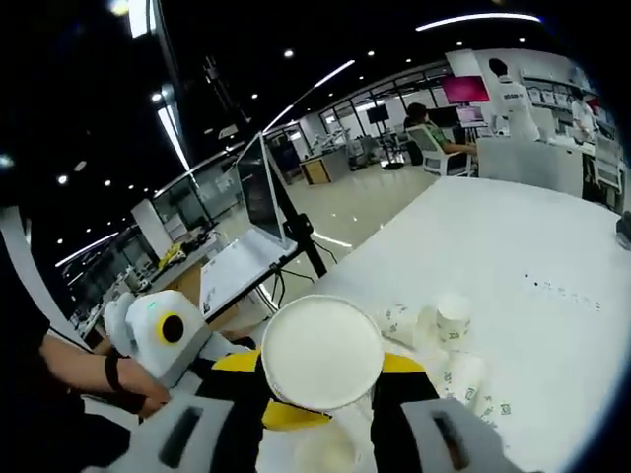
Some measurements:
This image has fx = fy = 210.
Operator: Compute the depth of the point at (319, 159) in camera coordinates. Use centimetres. No need to be exact. Say it as you would aloud.
Robot: Four hundred twenty-eight centimetres
Operator: What distance is the point at (363, 144) from the camera at in centimetres? No need to be exact. Say it as you would aloud.
Robot: Four hundred sixty-four centimetres
Operator: Estimate depth: the point at (379, 233). Use centimetres. No need to be exact. Say it as you would aloud.
Robot: Sixty-five centimetres
Operator: What's the depth of the point at (153, 201) in this frame in centimetres? No need to be exact. Say it as you would aloud.
Robot: Four hundred thirty-four centimetres
